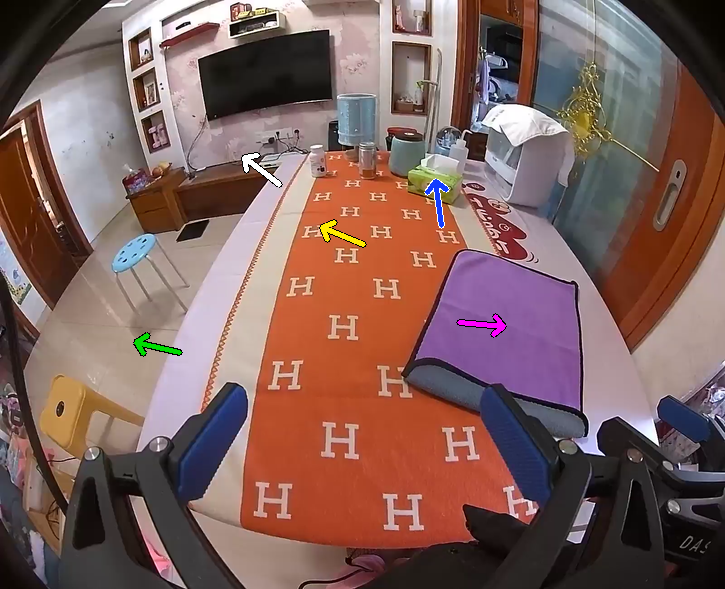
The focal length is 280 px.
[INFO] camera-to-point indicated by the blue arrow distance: 26 in
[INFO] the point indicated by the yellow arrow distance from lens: 24 in
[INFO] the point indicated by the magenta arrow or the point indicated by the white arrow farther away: The point indicated by the white arrow
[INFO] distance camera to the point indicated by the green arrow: 50 in
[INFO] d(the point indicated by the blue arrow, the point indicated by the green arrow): 70 in
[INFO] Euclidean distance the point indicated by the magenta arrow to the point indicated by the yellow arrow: 17 in
